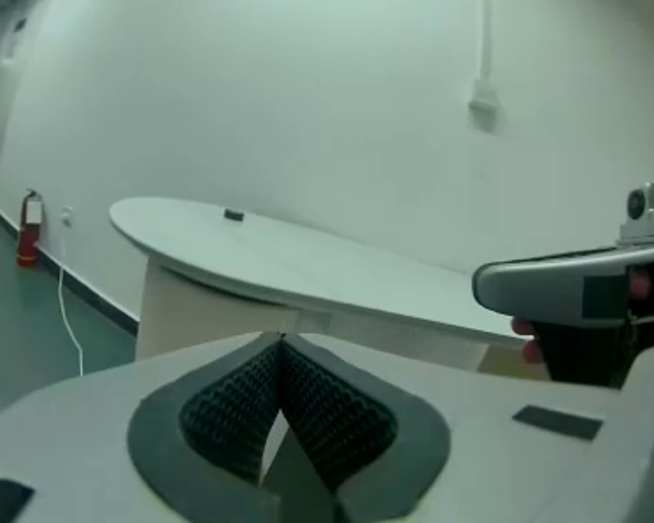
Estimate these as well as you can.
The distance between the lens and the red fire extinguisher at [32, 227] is 36.0 inches.
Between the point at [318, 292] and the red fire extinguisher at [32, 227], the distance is 66.7 inches.
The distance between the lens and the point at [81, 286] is 40.4 inches.
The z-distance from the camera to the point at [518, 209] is 31.5 inches.
